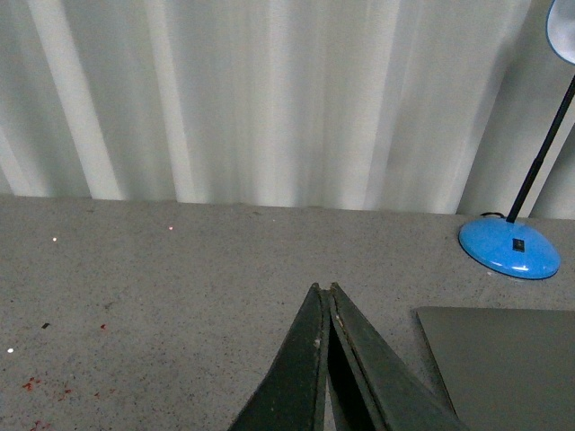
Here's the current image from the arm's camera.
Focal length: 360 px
(1) Please tell me the depth of the spot at x=409, y=32 as seen from the camera. Give it in millimeters. A rough figure will do. Reply in plain English.
Solution: 477 millimeters.
(2) Say how far the spot at x=76, y=210 is from the spot at x=409, y=32. Give it in millimeters. A rough figure will do. Reply in plain English.
Solution: Just about 580 millimeters.
(3) What depth does the camera see the spot at x=413, y=326 at, in millimeters? A rough figure will do. Reply in plain English.
Solution: I'd say 412 millimeters.
(4) What's the distance from my viewpoint to the spot at x=275, y=294, in millimeters? A rough figure will do. Reply in plain English.
Solution: I'd estimate 445 millimeters.
(5) Give the depth of the spot at x=362, y=400 relative to the camera. Give it in millimeters. A rough figure will do. Reply in plain English.
Solution: Approximately 68 millimeters.
(6) Between the spot at x=76, y=210 and the spot at x=149, y=319, which is further from where the shot was taken? Reply in plain English.
Solution: Probably the spot at x=76, y=210.
(7) Work out how far the spot at x=44, y=265 is from the camera's viewpoint. Give it in millimeters. A rough figure will do. Reply in plain English.
Solution: Close to 476 millimeters.
(8) Determine the distance from the spot at x=275, y=294 to the spot at x=44, y=265. Give it in millimeters. A rough figure will do. Reply in plain English.
Solution: The distance is about 314 millimeters.
